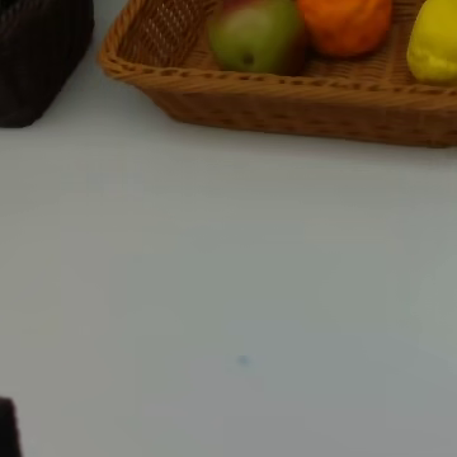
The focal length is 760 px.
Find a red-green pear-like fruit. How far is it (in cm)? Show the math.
Position in the image: (257, 31)
Opposite edges: (207, 26), (304, 32)
Size in the image = sqrt((304 - 207)^2 + (32 - 26)^2) = 97 px
Physical size: about 7.3 cm
Depth = focal length * physical size / size in the image = 760 * 7.3 / 97 = 57.2 cm
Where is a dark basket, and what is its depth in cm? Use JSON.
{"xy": [0, 70], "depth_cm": 53.8}
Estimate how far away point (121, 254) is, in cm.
50.8
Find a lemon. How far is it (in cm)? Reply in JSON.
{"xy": [453, 33], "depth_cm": 52.6}
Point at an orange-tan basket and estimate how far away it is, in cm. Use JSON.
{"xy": [317, 105], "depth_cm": 51.8}
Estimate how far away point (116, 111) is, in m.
0.613
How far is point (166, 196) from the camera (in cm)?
54.2
